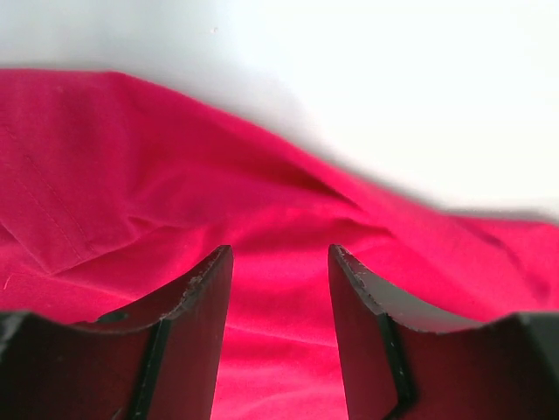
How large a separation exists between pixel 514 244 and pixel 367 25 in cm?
15.9

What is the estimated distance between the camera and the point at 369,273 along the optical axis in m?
0.11

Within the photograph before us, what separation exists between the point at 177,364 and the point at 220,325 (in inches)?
1.79

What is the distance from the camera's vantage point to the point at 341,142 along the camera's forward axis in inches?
6.81

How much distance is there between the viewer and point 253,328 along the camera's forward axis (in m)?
0.18

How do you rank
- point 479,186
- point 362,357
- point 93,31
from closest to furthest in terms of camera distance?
point 362,357
point 93,31
point 479,186

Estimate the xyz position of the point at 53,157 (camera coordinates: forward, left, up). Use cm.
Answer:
(14.1, 9.5, 2.3)

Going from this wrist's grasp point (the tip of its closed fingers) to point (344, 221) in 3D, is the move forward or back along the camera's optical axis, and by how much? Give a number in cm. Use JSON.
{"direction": "forward", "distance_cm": 3.2}

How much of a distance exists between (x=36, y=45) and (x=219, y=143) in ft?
0.25

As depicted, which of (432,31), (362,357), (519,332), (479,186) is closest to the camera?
(519,332)

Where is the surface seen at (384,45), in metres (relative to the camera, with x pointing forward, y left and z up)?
(0.160, -0.048, 0.079)

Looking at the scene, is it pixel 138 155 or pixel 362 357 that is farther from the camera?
pixel 138 155

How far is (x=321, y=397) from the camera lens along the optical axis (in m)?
0.23

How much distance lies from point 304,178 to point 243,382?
0.422 feet

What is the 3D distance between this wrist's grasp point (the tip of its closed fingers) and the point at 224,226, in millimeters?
34

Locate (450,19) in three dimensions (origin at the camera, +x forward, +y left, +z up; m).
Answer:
(0.165, -0.082, 0.094)

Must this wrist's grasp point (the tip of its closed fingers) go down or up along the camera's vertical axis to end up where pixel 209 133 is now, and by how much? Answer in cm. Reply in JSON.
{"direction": "up", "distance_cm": 5.4}

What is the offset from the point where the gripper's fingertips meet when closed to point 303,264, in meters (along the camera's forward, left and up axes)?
(0.030, -0.013, -0.009)

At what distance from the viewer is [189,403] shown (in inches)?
3.20

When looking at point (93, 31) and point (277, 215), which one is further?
point (277, 215)

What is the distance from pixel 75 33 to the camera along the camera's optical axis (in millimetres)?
128

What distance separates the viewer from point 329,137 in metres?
0.17

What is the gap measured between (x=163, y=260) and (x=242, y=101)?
84mm

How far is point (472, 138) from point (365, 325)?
155 millimetres

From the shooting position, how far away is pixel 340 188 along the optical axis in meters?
0.17

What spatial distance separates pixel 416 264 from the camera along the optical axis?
19.8cm

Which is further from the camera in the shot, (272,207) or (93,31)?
(272,207)
